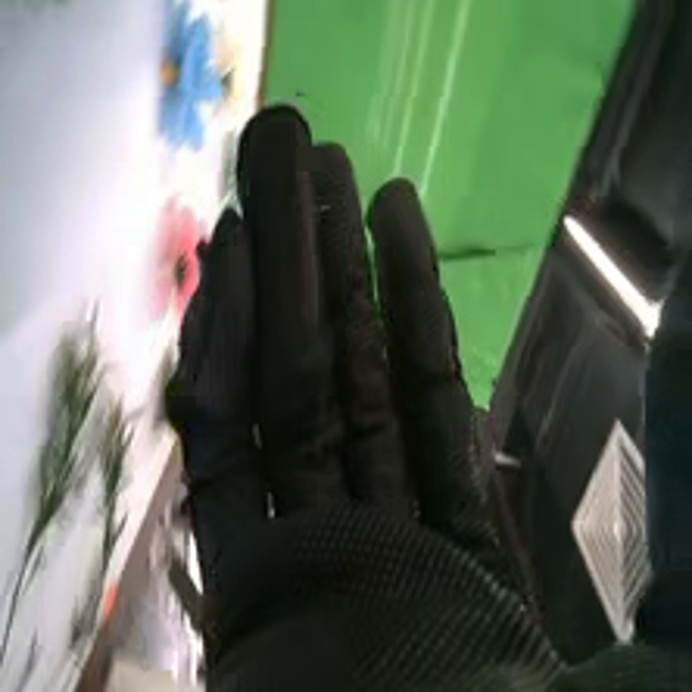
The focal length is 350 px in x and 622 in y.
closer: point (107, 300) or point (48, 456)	point (48, 456)
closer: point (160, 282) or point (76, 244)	point (76, 244)
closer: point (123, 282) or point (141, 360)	point (123, 282)
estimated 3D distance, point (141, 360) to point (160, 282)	1 inch
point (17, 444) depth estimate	5 inches
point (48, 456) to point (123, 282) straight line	2 inches
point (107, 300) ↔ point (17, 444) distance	2 inches
